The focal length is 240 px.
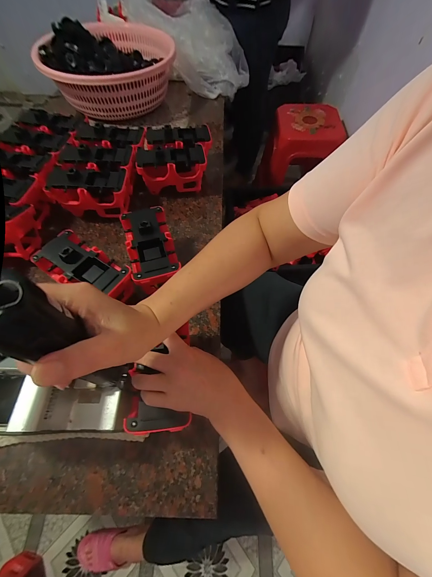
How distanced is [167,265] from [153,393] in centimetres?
19.4

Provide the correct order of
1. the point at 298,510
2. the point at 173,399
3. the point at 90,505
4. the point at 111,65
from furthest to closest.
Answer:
the point at 111,65, the point at 90,505, the point at 173,399, the point at 298,510

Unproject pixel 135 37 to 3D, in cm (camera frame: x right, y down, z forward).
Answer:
(-26.9, -84.1, 80.1)

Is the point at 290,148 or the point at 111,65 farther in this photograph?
the point at 290,148

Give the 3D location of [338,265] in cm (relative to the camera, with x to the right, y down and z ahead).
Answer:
(11.3, -2.1, 22.0)

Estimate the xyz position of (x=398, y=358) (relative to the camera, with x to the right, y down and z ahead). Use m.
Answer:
(0.126, 0.048, 0.165)

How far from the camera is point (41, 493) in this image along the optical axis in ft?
1.039

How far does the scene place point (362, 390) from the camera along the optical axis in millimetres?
178

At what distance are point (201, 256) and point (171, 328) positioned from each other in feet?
0.337

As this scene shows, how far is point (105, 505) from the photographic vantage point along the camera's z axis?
31.5 centimetres

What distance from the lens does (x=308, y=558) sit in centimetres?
20.1

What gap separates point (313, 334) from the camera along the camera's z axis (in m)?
0.239

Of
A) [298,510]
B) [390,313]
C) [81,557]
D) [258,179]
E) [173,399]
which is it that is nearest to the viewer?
[390,313]

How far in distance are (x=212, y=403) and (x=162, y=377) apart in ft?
0.218

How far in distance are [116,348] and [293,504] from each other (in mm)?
219

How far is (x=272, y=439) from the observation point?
10.21 inches

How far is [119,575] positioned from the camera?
0.765 metres

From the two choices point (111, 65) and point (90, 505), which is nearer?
point (90, 505)

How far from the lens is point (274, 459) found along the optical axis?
0.243 metres

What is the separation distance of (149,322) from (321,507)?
227 mm

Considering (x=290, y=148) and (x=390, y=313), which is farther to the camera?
(x=290, y=148)

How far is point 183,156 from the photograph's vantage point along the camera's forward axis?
1.756 ft

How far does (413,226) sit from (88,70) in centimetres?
85.9
